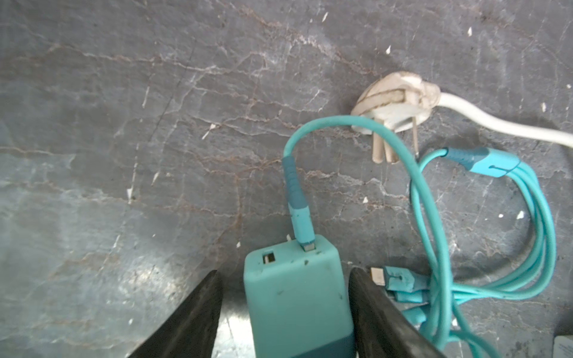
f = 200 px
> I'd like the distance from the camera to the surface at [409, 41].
11.5 cm
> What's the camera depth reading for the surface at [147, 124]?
9.1 cm
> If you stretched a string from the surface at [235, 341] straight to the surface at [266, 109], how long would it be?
10.9 cm
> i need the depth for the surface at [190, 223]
9.5 cm
